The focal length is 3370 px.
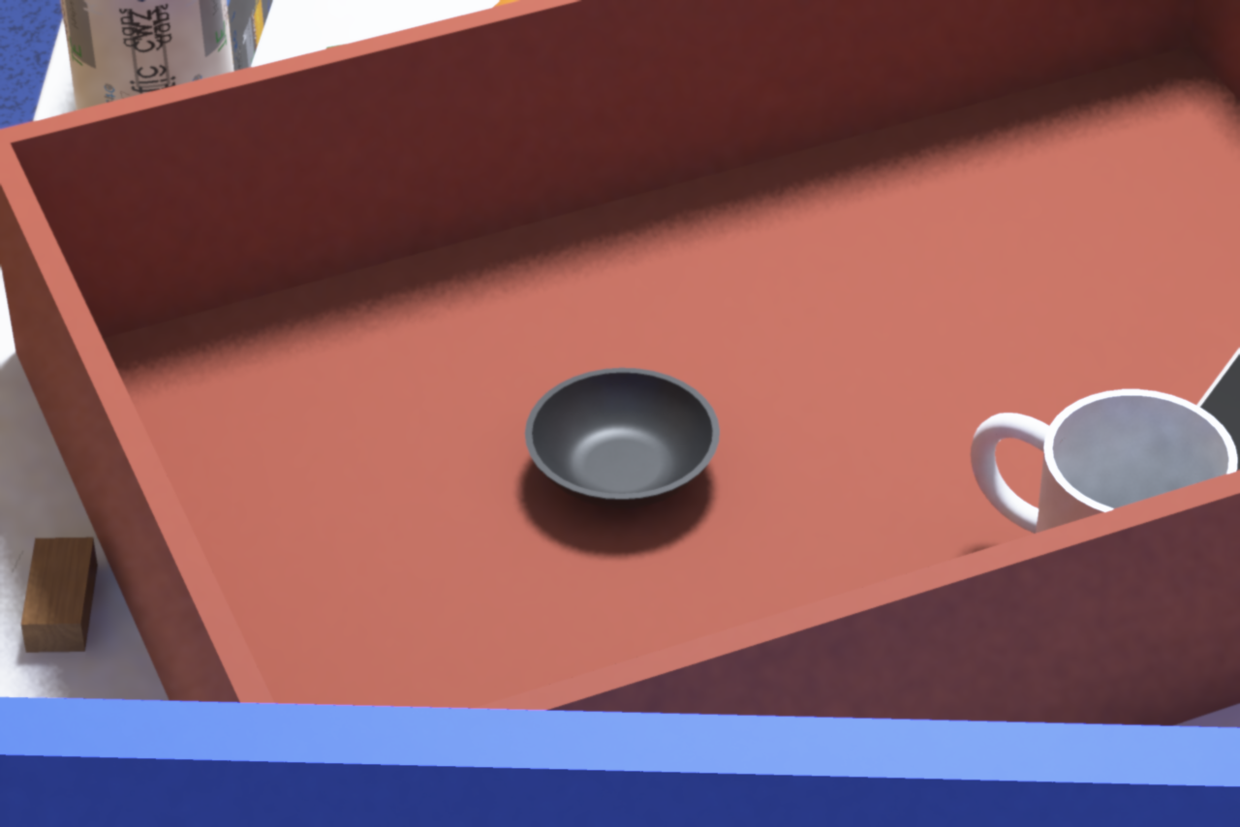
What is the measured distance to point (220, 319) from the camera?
150.3 cm

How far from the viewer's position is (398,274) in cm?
152.5

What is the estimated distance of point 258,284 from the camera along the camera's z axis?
59.43 inches

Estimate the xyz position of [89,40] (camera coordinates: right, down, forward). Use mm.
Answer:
(-238, -167, 1509)

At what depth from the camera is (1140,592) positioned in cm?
125.6

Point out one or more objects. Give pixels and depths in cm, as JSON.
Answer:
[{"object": "block", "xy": [59, 595], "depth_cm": 135.5}]

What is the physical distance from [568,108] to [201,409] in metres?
0.216

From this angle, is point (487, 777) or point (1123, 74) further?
point (1123, 74)

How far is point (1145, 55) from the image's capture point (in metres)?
1.642

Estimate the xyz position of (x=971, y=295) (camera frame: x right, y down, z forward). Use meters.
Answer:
(0.158, -0.053, 1.510)

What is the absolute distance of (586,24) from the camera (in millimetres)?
1491

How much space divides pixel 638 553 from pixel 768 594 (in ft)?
0.190

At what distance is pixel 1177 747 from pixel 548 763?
160mm

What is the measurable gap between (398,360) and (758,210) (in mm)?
192

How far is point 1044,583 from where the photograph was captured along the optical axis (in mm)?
1230

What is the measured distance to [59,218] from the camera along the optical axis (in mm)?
1443

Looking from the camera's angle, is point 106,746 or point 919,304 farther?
point 919,304

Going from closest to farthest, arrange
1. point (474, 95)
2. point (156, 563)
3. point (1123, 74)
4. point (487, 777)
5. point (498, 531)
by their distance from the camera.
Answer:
point (487, 777) < point (156, 563) < point (498, 531) < point (474, 95) < point (1123, 74)
